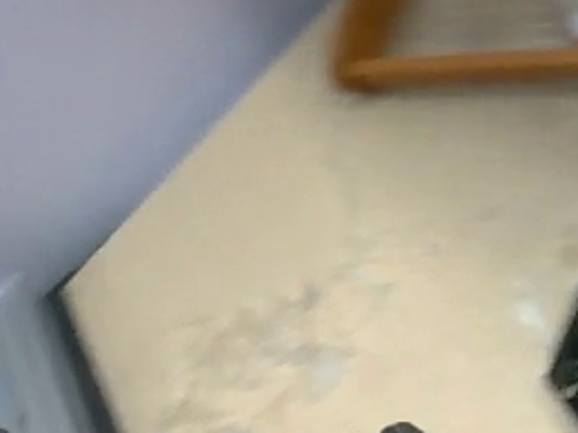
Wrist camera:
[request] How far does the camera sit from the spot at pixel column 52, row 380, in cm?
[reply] Depth: 65.0 cm.
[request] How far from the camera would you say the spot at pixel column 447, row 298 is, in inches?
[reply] It's roughly 19.1 in from the lens.
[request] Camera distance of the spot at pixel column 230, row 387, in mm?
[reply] The depth is 549 mm.
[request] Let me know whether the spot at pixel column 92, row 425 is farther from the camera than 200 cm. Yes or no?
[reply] no
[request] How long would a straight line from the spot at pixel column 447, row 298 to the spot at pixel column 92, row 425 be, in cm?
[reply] My estimate is 28.0 cm.
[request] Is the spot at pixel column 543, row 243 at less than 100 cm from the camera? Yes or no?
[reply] yes
